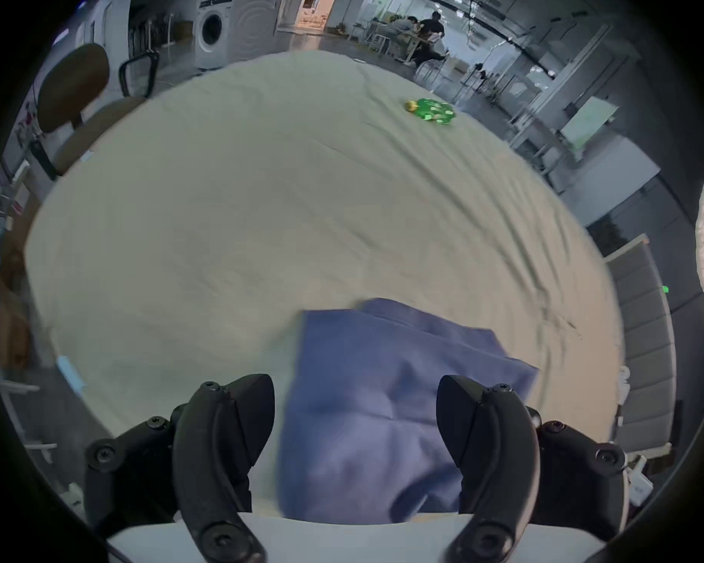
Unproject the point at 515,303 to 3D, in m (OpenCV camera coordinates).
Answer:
(0.228, 0.031, 0.247)

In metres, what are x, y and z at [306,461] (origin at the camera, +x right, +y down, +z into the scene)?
(-0.032, 0.122, 0.113)

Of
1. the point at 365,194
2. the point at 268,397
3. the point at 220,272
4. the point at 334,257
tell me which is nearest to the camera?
the point at 268,397

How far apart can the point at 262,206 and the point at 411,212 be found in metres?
0.17

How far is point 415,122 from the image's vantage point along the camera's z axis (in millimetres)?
376

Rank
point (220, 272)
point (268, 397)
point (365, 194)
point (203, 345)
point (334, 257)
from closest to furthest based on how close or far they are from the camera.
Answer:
point (268, 397)
point (203, 345)
point (220, 272)
point (334, 257)
point (365, 194)

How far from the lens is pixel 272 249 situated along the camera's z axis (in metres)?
0.18

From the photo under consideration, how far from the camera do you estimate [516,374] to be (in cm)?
20.4

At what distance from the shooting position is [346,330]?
16.9 cm

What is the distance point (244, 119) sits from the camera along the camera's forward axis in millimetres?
245

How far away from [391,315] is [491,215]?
0.27 metres

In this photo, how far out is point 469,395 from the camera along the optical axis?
2.90 inches

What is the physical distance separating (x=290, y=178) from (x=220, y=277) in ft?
0.43

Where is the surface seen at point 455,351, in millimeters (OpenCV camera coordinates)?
(102, 70, 193)

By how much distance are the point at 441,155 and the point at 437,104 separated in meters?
0.23

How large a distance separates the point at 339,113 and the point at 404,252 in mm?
285

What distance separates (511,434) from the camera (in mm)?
45

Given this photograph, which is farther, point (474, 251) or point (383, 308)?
point (474, 251)

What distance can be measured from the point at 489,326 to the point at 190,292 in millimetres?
305

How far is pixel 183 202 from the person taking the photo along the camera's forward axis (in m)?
0.17

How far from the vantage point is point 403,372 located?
0.17m

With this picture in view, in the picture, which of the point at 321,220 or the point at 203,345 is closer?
the point at 203,345

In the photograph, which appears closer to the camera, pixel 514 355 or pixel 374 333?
pixel 374 333
